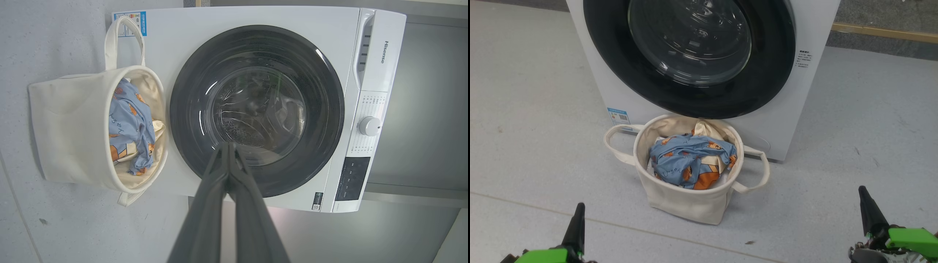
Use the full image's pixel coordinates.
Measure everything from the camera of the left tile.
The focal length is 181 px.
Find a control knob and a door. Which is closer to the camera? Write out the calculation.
Control knob: at (370, 126), depth ≈ 50.6 cm
Door: at (256, 109), depth ≈ 56.4 cm
Comparison: 50.6 < 56.4
Closer: control knob
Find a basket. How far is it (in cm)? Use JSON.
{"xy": [69, 124], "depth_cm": 33.0}
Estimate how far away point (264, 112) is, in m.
0.560
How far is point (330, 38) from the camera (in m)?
0.458
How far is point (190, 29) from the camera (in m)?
0.497
